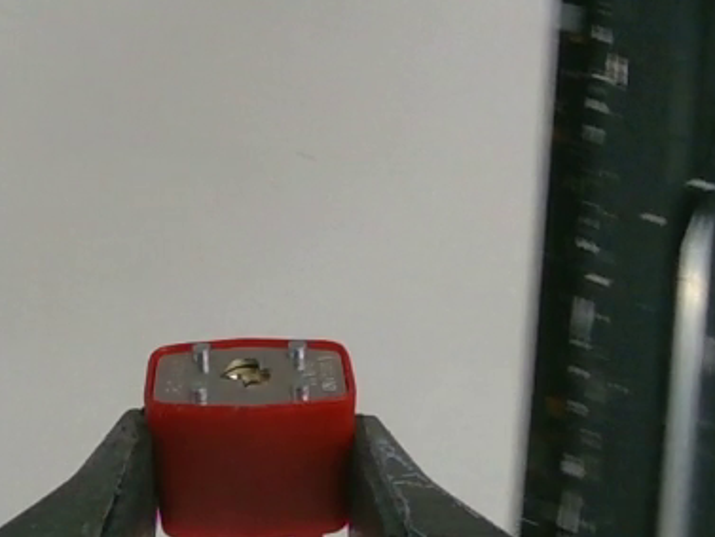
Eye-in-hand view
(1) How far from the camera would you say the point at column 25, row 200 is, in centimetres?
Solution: The point at column 25, row 200 lies at roughly 41.3 centimetres from the camera.
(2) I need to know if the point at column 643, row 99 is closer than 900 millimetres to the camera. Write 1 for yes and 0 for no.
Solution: 1
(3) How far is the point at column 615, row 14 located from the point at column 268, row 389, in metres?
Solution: In the real scene, the point at column 615, row 14 and the point at column 268, row 389 are separated by 0.345 metres, point to point.
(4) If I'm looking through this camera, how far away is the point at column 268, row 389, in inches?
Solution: Along the camera's viewing axis, the point at column 268, row 389 is 5.0 inches out.
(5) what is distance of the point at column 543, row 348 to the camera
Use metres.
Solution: From the lens, the point at column 543, row 348 is about 0.422 metres away.
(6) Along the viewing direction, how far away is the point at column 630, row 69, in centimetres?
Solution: From the lens, the point at column 630, row 69 is about 41.1 centimetres away.
